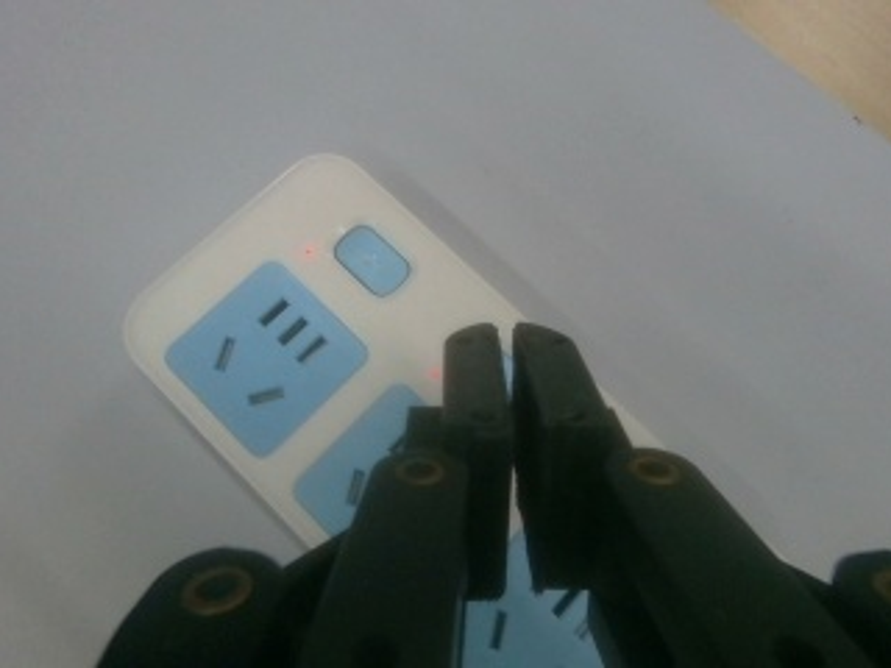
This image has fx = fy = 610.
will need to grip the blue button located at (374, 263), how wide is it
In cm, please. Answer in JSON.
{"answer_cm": 1.1}
